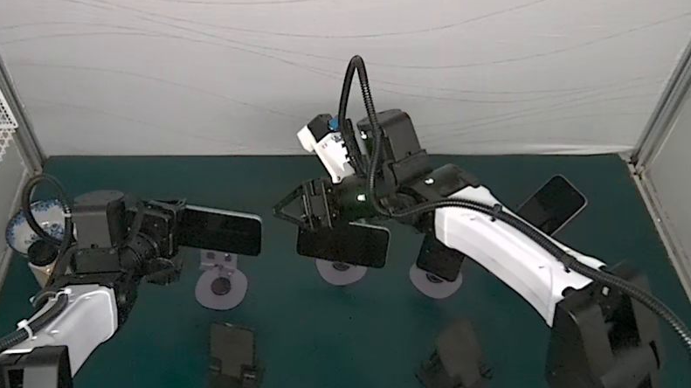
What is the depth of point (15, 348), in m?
0.510
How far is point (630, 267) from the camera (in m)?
0.582
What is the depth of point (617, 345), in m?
0.591
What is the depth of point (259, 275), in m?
1.071
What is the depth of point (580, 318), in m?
0.546
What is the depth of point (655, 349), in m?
0.587
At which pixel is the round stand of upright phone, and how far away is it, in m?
(433, 285), 1.049 m
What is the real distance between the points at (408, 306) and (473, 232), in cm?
43.8
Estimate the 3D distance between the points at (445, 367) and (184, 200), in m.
0.433
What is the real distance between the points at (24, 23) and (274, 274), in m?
0.572
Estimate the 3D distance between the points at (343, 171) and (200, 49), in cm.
39.7
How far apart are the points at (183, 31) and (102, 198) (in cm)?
41.1
